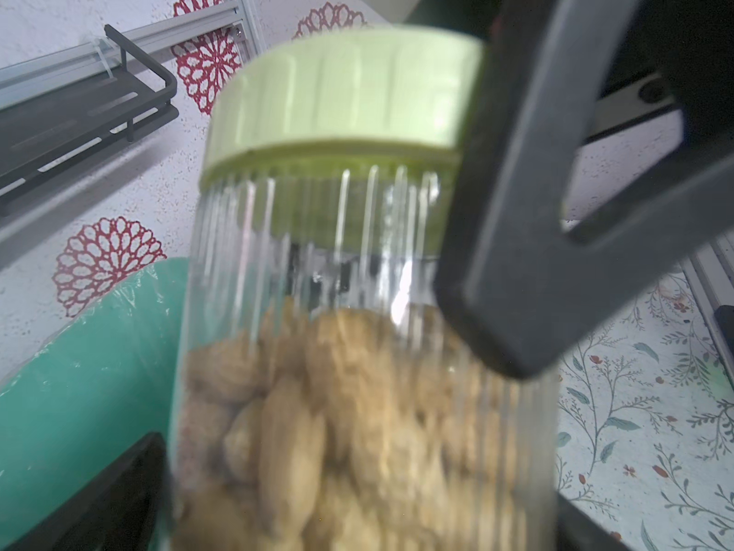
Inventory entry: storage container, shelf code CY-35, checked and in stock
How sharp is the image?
Somewhat blurry, especially up close
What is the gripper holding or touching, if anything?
A clear ribbed jar of peanuts
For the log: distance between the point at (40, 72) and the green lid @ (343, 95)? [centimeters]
49.7
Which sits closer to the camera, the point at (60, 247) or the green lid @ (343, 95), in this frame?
green lid @ (343, 95)
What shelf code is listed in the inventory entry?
CY-35
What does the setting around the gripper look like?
It looks like an indoor space with a pale surface bearing red lacy round patterns, and a leafy floral print to the right.
